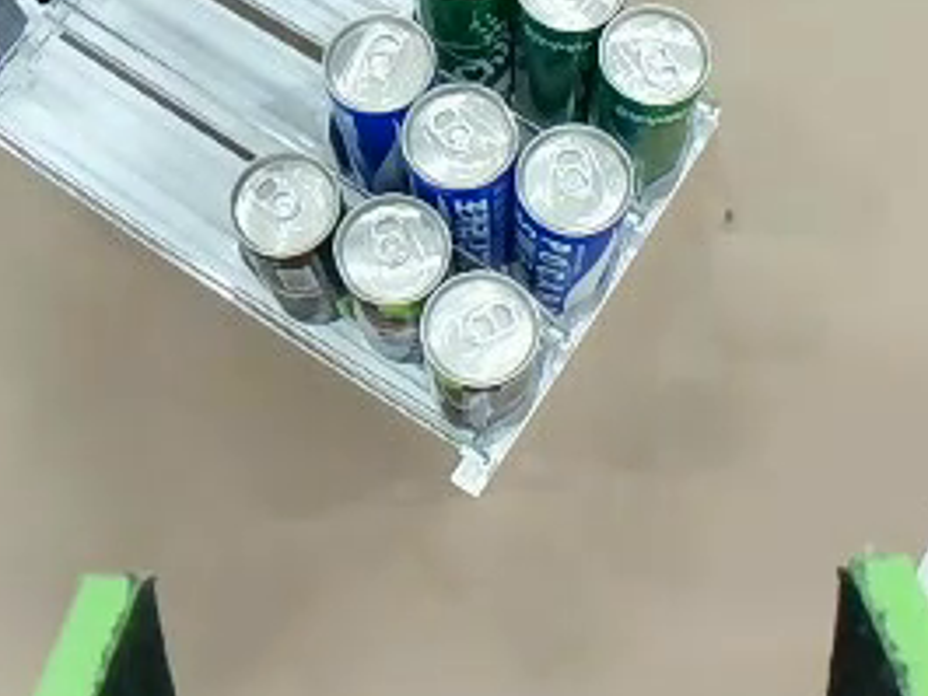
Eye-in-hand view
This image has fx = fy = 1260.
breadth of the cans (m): 0.047
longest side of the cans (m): 0.072
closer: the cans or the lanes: cans
